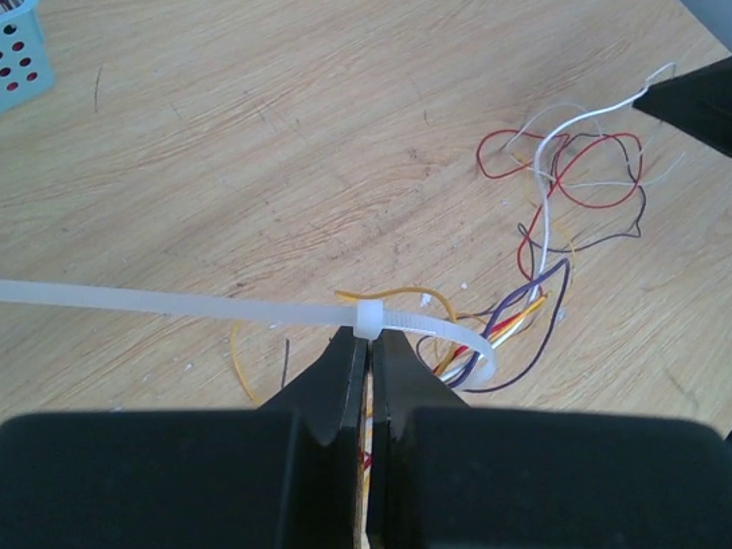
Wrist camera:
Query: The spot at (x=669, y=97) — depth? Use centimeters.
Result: 36.6 centimeters
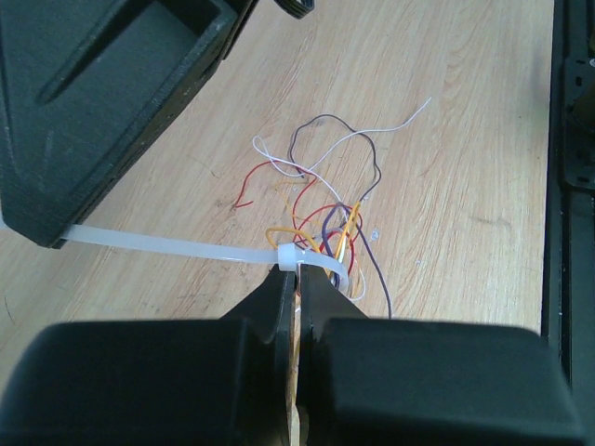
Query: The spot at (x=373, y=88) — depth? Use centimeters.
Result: 48.6 centimeters
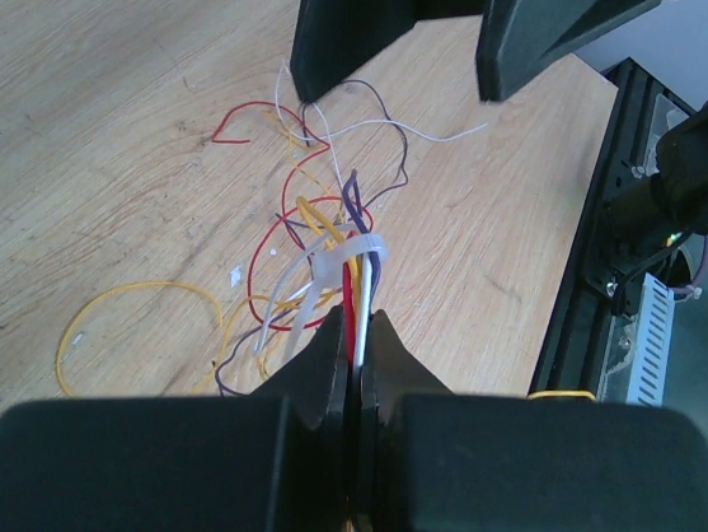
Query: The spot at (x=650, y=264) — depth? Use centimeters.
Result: 50.0 centimeters
